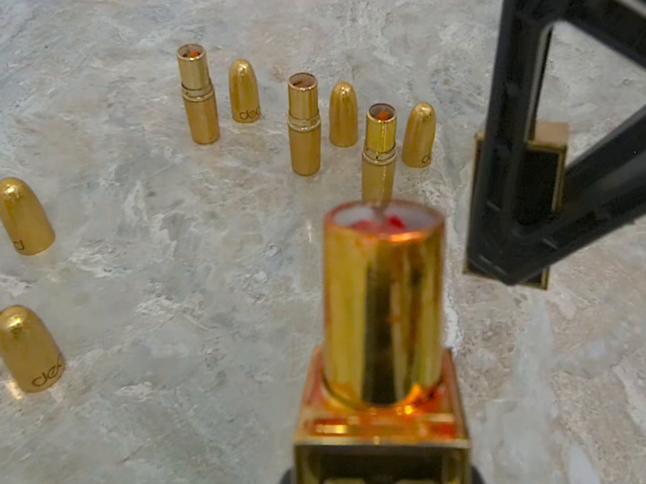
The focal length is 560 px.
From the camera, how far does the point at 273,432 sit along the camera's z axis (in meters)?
0.252

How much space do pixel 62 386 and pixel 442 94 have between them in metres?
0.294

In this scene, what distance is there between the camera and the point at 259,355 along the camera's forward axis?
0.903 ft

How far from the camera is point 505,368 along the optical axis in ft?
0.871

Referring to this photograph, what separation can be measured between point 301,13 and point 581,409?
373 millimetres

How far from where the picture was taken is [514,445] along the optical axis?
0.242m

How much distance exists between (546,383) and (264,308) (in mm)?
139

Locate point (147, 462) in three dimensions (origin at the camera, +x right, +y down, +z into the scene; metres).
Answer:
(-0.068, 0.081, 0.247)

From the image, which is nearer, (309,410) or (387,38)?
(309,410)

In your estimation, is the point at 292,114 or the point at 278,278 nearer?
the point at 278,278

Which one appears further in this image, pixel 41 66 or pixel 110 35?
pixel 110 35

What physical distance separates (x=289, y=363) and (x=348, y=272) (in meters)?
0.205

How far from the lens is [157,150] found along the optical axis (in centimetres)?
37.2

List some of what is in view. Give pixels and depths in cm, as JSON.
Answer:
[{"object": "lipstick", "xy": [383, 354], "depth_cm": 7.5}]

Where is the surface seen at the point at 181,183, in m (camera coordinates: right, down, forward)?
(-0.084, -0.035, 0.351)

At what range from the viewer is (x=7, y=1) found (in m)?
0.493

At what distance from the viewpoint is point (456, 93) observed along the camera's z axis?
408 millimetres

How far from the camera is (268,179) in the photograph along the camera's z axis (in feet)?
1.152
